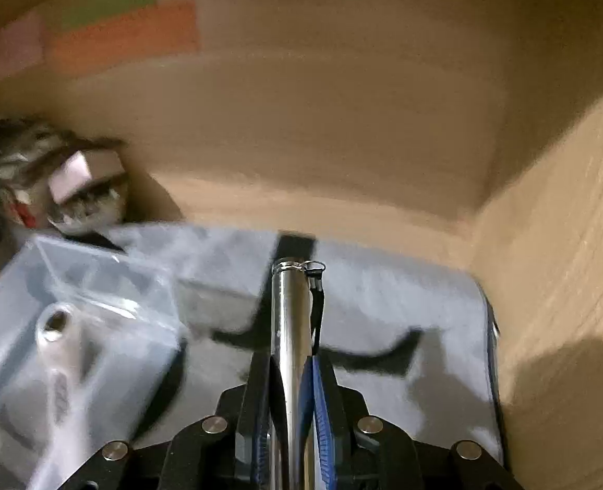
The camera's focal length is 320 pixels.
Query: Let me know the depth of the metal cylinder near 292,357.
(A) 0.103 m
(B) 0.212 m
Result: (A)
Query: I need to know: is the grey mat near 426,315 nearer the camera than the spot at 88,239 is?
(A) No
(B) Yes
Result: (B)
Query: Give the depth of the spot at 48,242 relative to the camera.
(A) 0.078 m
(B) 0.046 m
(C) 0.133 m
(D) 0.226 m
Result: (D)
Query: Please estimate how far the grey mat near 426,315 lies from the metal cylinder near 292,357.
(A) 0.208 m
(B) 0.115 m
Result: (A)
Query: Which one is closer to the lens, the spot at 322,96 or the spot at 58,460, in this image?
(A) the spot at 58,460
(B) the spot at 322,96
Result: (A)
